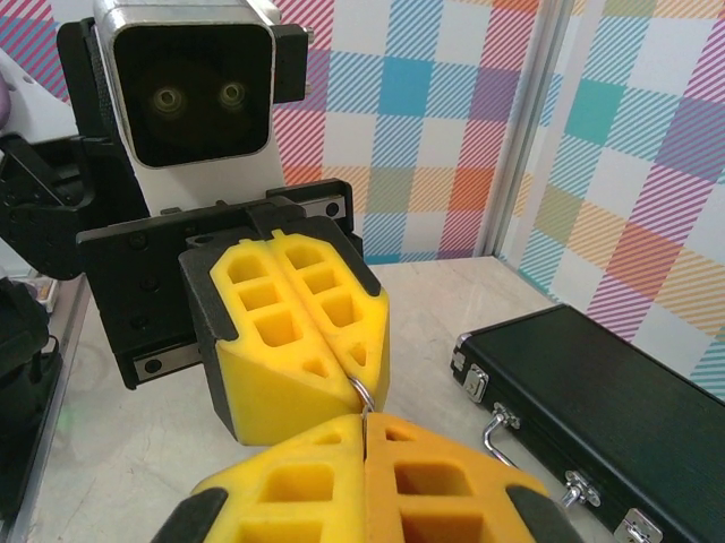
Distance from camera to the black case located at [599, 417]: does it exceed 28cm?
Yes
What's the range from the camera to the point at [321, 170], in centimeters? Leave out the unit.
74.0
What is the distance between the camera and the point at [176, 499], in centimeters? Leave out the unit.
37.9
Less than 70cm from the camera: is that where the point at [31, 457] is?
Yes
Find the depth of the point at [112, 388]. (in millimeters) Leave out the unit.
478
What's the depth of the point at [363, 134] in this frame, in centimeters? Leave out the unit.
73.5
